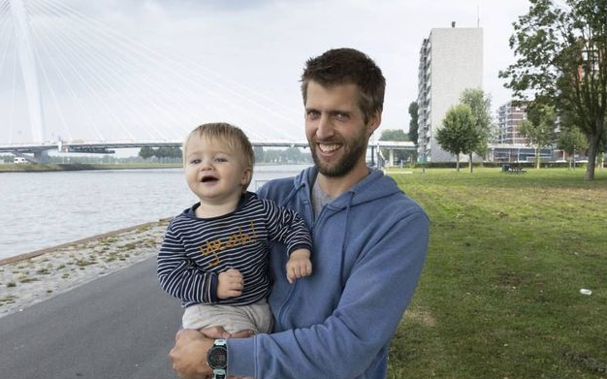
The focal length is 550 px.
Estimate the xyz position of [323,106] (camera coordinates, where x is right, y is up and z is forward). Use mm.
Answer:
(64, 258, 1707)

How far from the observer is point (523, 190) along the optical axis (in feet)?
80.5

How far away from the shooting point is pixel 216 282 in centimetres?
181

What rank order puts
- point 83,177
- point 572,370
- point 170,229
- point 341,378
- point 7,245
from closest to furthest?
point 341,378
point 170,229
point 572,370
point 7,245
point 83,177

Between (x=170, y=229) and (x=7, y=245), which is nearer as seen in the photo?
(x=170, y=229)

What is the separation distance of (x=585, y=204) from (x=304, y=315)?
17896 millimetres

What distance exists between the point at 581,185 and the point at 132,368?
88.2ft

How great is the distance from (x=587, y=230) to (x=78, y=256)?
35.3 feet

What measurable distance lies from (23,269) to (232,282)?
1017cm

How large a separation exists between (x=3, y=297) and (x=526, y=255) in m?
7.97

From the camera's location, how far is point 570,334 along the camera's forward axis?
16.8 ft

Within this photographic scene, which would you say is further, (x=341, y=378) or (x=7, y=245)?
(x=7, y=245)

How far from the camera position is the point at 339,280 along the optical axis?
1.62 meters

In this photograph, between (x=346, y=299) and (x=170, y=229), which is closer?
(x=346, y=299)

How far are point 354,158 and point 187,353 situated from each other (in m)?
0.75

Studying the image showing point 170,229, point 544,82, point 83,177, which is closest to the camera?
point 170,229

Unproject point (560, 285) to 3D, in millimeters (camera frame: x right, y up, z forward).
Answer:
(3364, -1261, 6912)

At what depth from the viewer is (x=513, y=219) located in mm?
13662

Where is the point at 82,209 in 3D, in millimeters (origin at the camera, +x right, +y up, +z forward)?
(-9957, -908, 26814)

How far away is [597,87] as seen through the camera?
1152 inches

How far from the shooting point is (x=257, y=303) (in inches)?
73.7

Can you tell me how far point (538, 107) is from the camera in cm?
3015

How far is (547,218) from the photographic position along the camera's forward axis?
44.9 ft
